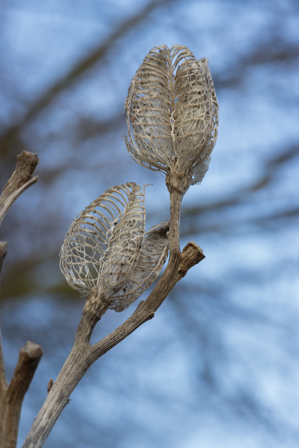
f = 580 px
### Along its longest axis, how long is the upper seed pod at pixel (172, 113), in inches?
2.3 inches

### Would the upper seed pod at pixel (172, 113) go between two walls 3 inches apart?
Yes

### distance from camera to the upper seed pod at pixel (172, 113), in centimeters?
23.8 centimeters

